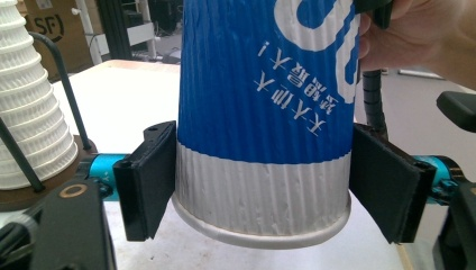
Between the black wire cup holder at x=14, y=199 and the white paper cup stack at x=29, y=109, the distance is 0.080 m.
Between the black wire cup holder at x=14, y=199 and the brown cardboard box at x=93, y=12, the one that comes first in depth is the black wire cup holder.
